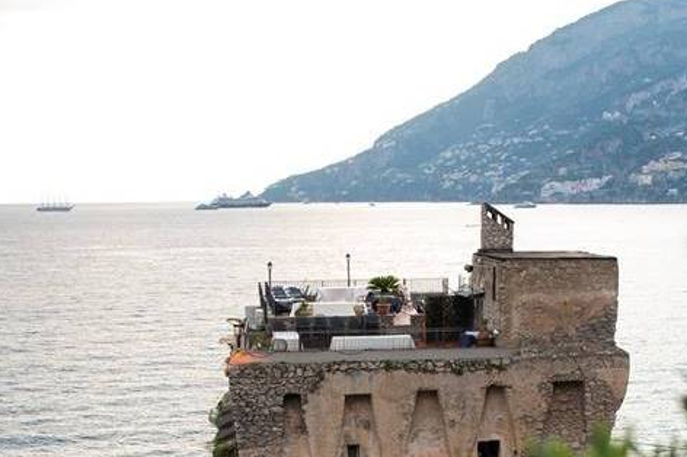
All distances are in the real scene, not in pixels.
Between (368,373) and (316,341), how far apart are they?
313 cm

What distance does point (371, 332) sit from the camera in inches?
1156

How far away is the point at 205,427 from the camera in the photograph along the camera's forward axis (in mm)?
61380

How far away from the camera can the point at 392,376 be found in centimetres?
2591

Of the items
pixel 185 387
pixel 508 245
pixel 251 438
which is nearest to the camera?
pixel 251 438

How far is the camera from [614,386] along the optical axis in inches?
1043

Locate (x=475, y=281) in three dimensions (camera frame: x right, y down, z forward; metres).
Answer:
(3.42, 1.38, 30.18)

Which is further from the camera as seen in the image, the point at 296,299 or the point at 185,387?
the point at 185,387

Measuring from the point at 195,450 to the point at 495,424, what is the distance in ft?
109

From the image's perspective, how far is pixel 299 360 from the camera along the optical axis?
2596 cm

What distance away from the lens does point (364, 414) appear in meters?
26.0

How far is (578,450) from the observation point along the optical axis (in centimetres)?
2662

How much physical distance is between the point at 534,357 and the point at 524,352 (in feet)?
0.81

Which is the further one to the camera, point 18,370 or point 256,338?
point 18,370

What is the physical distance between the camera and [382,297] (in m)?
33.8

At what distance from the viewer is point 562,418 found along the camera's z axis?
26.7 m

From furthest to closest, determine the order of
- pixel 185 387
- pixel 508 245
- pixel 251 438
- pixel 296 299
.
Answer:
pixel 185 387 → pixel 296 299 → pixel 508 245 → pixel 251 438

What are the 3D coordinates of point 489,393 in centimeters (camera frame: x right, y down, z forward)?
(332, 375, 2640)

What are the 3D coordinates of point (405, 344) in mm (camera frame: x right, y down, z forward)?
(1487, 2785, 27961)

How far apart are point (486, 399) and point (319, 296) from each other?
934 centimetres

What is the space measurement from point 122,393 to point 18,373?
413 inches

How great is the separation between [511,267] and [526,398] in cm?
298

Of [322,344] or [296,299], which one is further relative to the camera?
[296,299]
